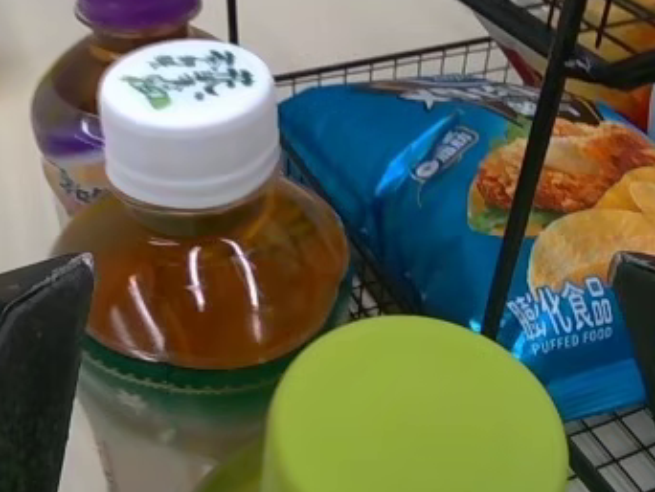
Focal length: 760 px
(1) How much distance separates the camera from the green-capped bottle at x=414, y=481?
Solution: 7.1cm.
(2) Give me the range from the camera to the spot at pixel x=115, y=274.
Solution: 13.3cm.
(3) Range to the spot at pixel x=315, y=203?
Solution: 15.5cm.
(4) Quick check: how far is the green-capped bottle at x=414, y=481 from the spot at pixel x=531, y=439?
Solution: 1.3cm.
(5) How far away does the spot at pixel x=202, y=435 sit from the point where this was shot?
Solution: 13.9cm.
